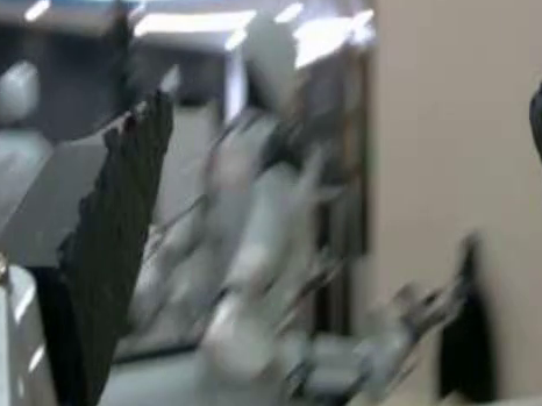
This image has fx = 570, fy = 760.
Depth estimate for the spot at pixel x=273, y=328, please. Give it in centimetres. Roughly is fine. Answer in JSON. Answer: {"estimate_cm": 111}
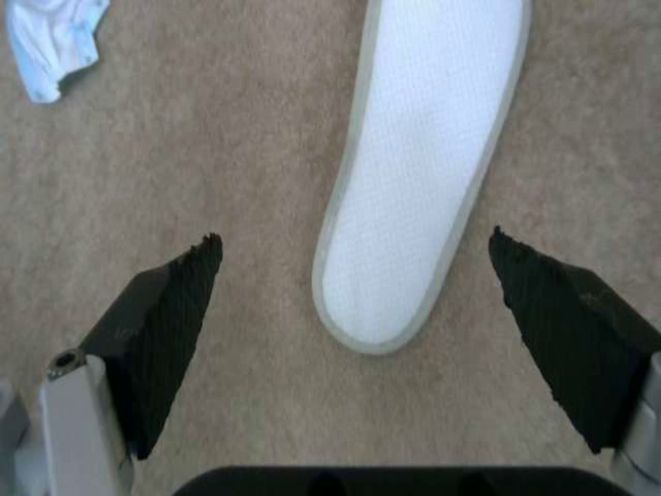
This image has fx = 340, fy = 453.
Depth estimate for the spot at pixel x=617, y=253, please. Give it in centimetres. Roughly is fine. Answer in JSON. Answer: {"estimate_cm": 20}
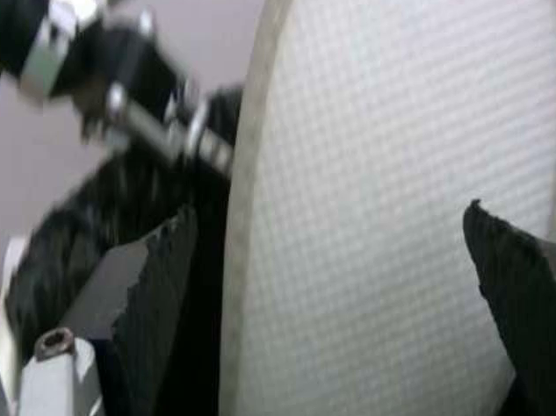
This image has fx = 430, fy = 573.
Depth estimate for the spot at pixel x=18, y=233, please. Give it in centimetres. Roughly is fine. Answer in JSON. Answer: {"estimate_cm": 70}
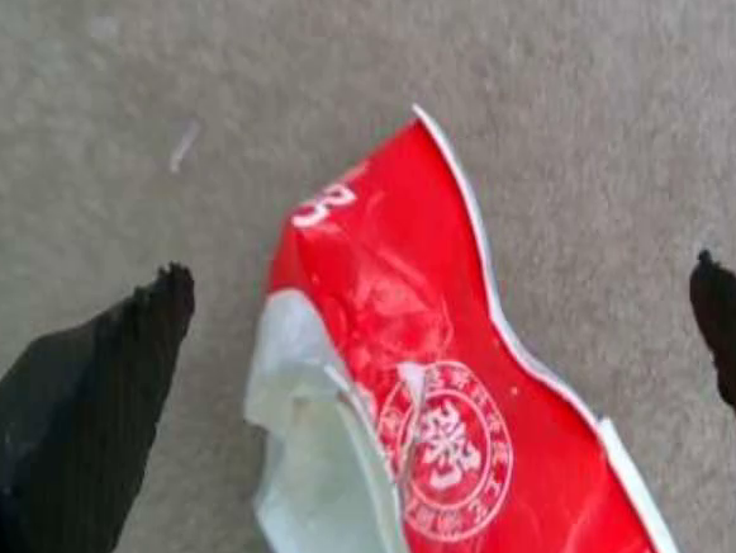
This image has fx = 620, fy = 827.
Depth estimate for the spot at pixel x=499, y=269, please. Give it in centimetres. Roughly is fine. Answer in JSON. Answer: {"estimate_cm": 21}
